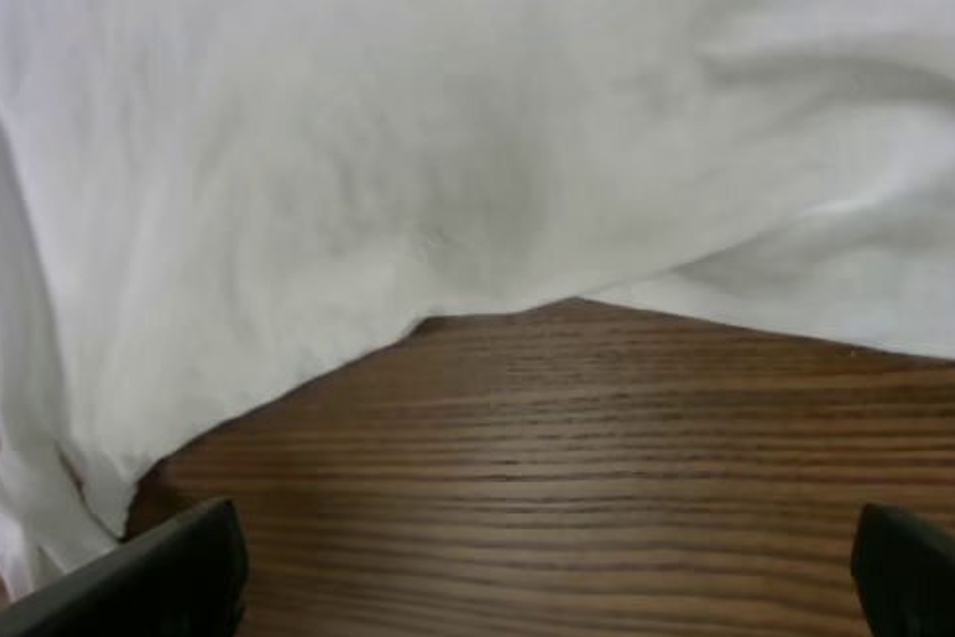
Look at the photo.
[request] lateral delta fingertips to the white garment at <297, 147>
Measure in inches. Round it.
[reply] 3 in left
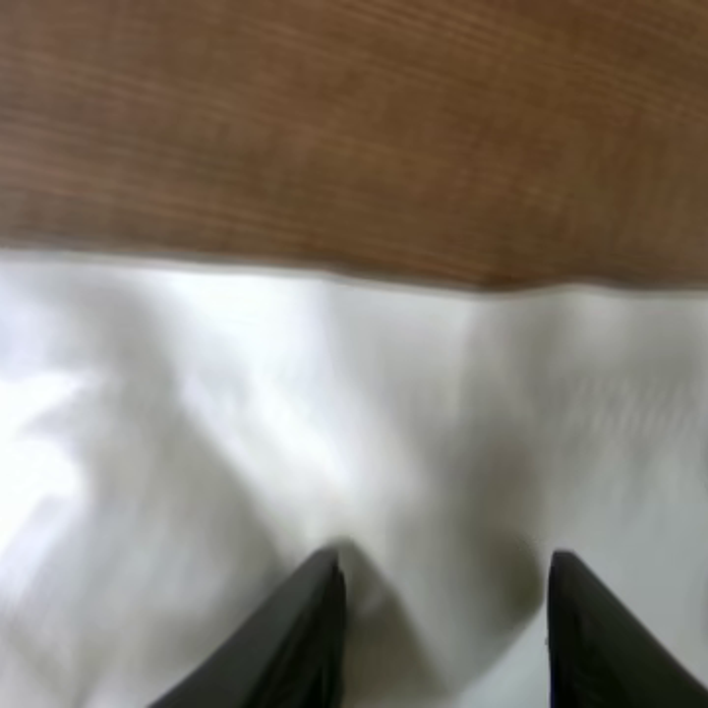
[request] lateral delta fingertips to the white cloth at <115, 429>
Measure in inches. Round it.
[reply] 2 in left
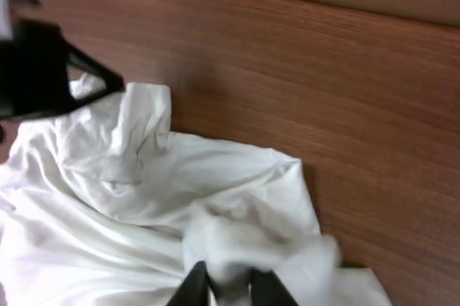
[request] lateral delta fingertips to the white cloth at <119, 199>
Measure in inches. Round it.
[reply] 5 in left
